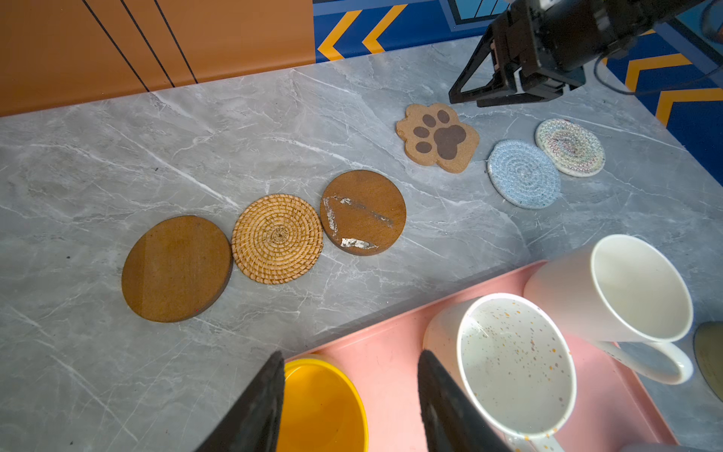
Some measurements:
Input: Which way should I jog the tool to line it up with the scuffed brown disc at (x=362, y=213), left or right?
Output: right
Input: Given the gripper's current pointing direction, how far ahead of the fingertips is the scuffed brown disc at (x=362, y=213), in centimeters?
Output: 22.6 cm
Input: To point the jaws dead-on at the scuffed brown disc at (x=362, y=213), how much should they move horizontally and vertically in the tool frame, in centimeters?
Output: right by 1.6 cm and down by 4.5 cm
